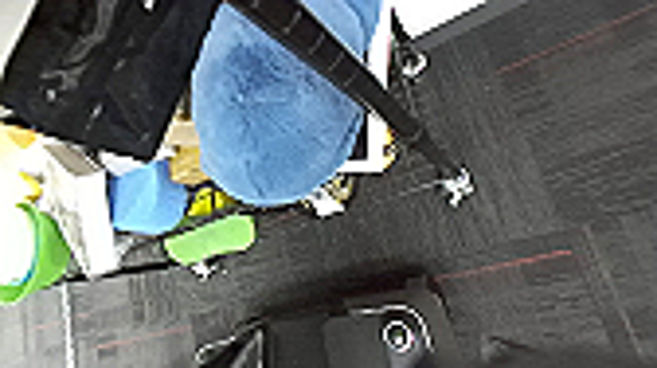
how far away is the floor seen at (549, 158) from the point at (514, 84)
Reply in plain English.
Answer:
Just about 21.2 centimeters.
Depth estimate for the floor seen at (549, 158), please. Reply in plain English.
Answer:
Its depth is about 83.3 centimeters.
how far away is the point at (619, 127) from the point at (150, 311)
Reply in plain English.
Answer:
About 165.5 centimeters, straight-line.
Camera distance of the point at (619, 127)? Reply in plain English.
Answer:
77.5 centimeters.
depth check: the point at (142, 295) vs the point at (627, 115), which is farther
Reply in plain English.
Answer:
The point at (142, 295) is deeper.
From the camera, how far is the point at (643, 205)? Reply in plain English.
Answer:
Approximately 74.3 centimeters.
the depth at the point at (150, 311)? Reply in plain English.
Answer:
Its depth is about 140.6 centimeters.
How far into the scene is the point at (514, 84), counting from the camera? Reply in plain English.
Answer:
88.4 centimeters, roughly.
